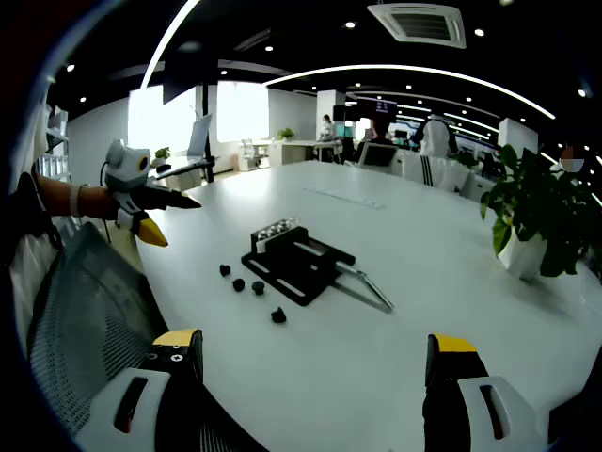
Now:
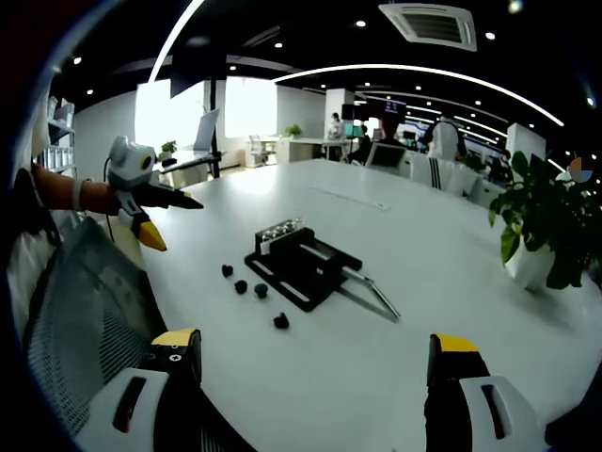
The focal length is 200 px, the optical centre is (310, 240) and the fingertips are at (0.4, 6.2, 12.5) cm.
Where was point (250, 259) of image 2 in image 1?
[247, 258]
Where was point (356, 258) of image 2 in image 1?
[348, 254]
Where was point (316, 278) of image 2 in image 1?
[311, 274]
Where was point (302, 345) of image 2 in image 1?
[300, 340]
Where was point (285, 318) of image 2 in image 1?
[282, 312]
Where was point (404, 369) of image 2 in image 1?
[402, 360]
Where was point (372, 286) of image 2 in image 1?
[366, 279]
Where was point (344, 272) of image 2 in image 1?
[338, 267]
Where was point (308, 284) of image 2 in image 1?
[304, 280]
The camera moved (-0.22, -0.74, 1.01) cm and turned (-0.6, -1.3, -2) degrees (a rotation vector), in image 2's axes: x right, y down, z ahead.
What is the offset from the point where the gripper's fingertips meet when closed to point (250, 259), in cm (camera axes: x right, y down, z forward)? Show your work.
Same point in image 1: (247, 258)
Lens distortion: small
With the camera's turn undone = (247, 258) rotated by (0.6, 1.3, 2) degrees = (251, 254)
Parallax in y = 254 − 259 = -5 px, too small to triangulate
Depth ≈ 32.9 cm
Right of the camera ≈ -10.1 cm
Down from the camera ≈ 3.2 cm
From the fingertips = (right, down, depth) − fingertips = (-10.1, 3.2, 32.9) − (0.4, 6.2, 12.5) = (-10.5, -3.0, 20.4) cm
If I closed now, would that point be between the fingertips? no
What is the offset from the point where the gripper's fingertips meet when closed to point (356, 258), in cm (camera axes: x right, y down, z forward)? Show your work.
Same point in image 1: (348, 254)
Lens distortion: small
With the camera's turn undone = (348, 254) rotated by (0.6, 1.3, 2) degrees = (352, 253)
Parallax in y = 253 − 258 = -5 px, too small to triangulate
Depth ≈ 33.7 cm
Right of the camera ≈ 7.9 cm
Down from the camera ≈ 3.0 cm
From the fingertips = (right, down, depth) − fingertips = (7.9, 3.0, 33.7) − (0.4, 6.2, 12.5) = (7.5, -3.2, 21.2) cm
If I closed now, would that point be between the fingertips? no
